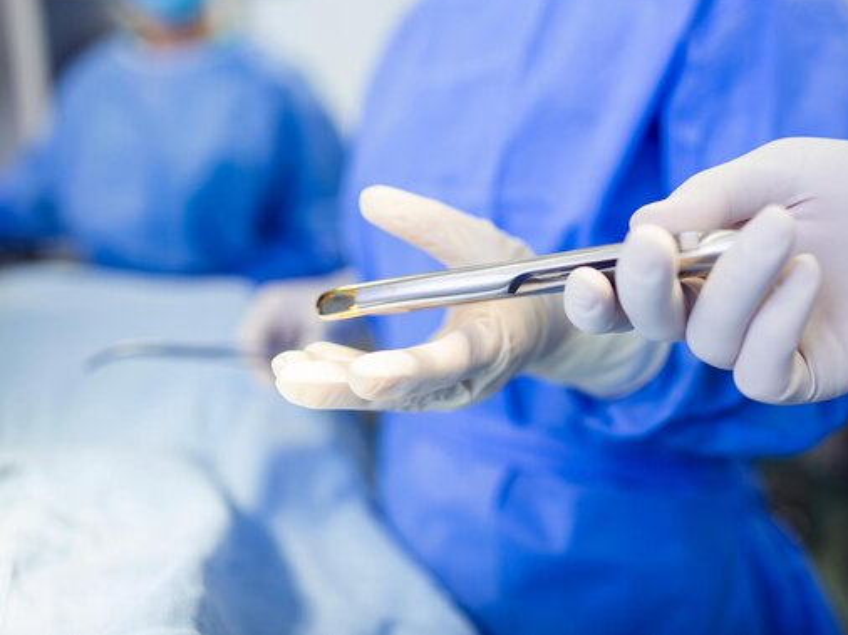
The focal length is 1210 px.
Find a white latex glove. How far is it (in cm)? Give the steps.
Pixel: (465, 334)
Opposite edges: (277, 357), (666, 347)
Span in the image = sqrt((666 - 277)^2 + (357 - 347)^2) = 389 px
Actual span: about 17.0 cm
Distance from the camera = focal length * actual span / span in the image = 1210 * 17.0 / 389 = 52.9 cm
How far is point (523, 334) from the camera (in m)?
0.534
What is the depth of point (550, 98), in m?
0.629
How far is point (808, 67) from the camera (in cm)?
57.8
